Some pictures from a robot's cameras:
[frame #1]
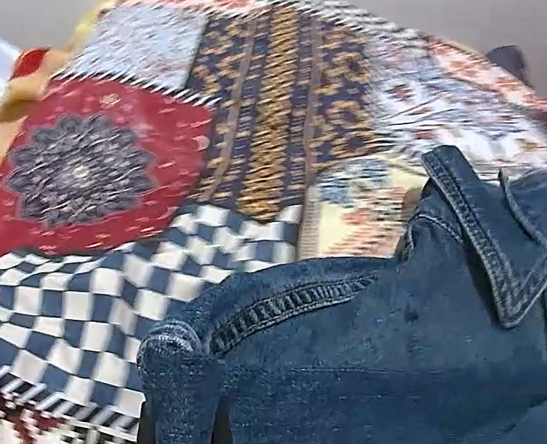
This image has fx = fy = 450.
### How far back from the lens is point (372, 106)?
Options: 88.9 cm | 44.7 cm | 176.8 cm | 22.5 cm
44.7 cm

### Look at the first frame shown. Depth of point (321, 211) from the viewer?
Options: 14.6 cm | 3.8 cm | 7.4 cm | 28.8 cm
28.8 cm

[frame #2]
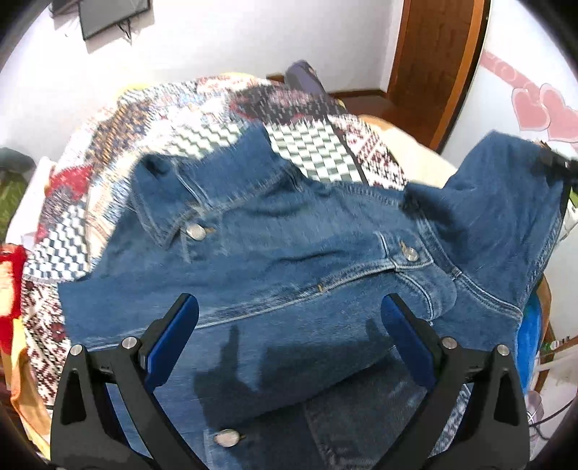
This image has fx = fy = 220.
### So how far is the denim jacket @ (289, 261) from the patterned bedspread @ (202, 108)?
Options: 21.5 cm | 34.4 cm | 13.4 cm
34.4 cm

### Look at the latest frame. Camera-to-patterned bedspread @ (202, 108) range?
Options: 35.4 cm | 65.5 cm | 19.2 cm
35.4 cm

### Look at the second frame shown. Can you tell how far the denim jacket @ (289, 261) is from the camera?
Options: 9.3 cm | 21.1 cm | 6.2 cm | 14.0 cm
21.1 cm

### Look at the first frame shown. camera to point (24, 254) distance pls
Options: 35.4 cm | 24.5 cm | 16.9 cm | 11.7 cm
24.5 cm

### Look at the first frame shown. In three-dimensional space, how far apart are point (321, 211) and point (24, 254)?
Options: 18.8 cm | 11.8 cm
18.8 cm

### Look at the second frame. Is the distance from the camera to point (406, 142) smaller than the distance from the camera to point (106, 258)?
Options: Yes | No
No

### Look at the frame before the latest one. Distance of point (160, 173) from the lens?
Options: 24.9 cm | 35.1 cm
35.1 cm

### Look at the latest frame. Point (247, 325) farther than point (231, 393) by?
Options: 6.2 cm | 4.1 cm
4.1 cm

